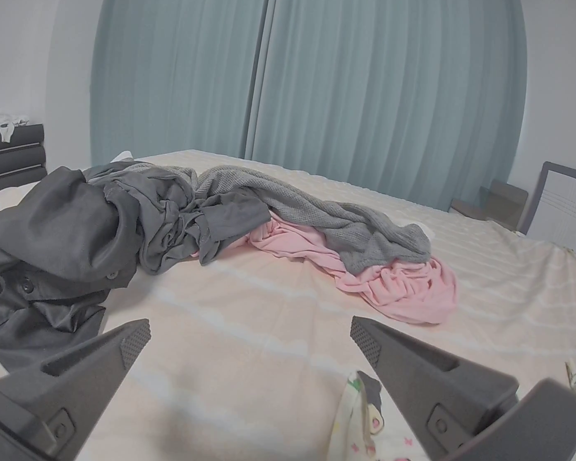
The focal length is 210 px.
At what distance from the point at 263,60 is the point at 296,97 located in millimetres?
294

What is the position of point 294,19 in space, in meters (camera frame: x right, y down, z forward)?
(0.092, -1.175, 0.887)

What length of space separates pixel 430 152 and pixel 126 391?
4.824 ft

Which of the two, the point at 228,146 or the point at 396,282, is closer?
the point at 396,282

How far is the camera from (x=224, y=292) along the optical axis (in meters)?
0.22

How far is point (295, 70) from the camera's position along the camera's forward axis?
1.02m

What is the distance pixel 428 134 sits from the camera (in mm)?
1055

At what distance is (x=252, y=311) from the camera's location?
0.21m

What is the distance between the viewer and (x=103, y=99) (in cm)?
118.6

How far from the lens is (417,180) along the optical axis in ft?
3.83

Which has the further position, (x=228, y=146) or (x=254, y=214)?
(x=228, y=146)

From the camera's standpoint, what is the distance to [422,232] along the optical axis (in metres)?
0.26

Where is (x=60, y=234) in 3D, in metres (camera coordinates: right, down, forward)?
(-0.163, 0.006, 0.102)

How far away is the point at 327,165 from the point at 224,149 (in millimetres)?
646

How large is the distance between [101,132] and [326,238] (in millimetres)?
2138

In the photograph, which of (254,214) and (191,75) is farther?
(191,75)

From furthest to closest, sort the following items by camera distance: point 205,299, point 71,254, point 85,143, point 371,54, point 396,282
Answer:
point 85,143, point 371,54, point 396,282, point 205,299, point 71,254

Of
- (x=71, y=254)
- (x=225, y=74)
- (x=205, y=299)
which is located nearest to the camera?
(x=71, y=254)

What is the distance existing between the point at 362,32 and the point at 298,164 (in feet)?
2.80

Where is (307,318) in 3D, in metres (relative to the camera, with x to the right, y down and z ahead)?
(0.022, 0.090, 0.215)

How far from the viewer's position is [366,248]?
10.82 inches

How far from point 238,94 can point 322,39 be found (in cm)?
58.5

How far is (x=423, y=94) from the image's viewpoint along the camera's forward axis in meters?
0.97
